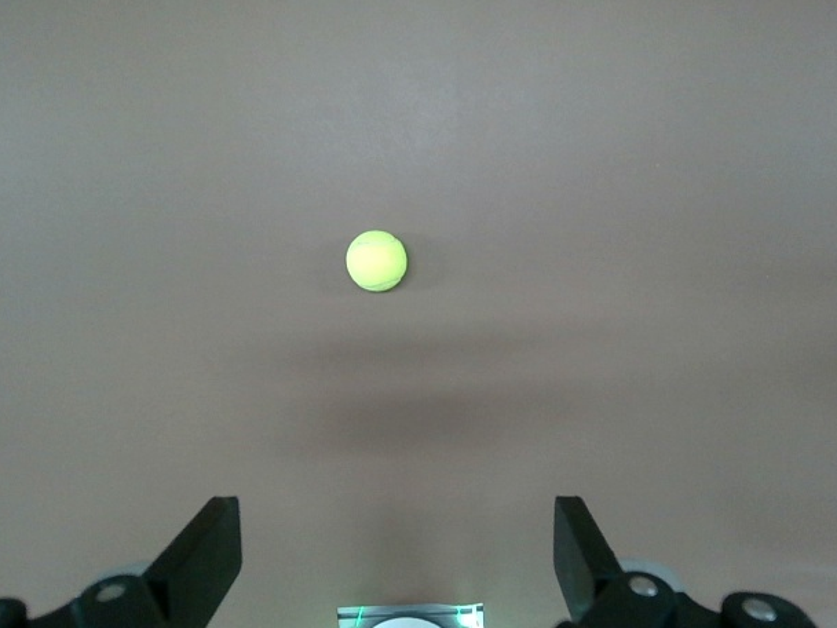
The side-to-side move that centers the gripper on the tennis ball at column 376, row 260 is 5.0 cm left.
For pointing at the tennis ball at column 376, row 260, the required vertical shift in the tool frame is up.
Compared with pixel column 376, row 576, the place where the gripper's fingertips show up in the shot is higher.
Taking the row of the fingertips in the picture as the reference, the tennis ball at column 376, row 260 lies above it.
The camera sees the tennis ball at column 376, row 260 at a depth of 57.3 cm.
